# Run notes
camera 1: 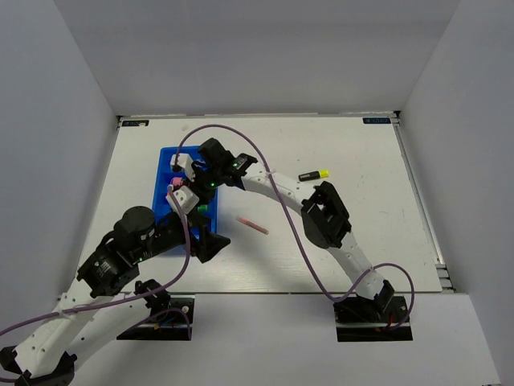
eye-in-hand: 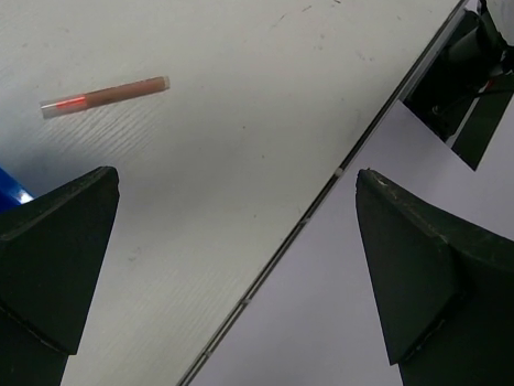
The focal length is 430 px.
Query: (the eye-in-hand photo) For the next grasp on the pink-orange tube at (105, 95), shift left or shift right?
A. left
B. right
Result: A
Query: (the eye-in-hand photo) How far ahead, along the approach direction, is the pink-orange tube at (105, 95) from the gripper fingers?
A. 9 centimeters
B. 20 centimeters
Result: B
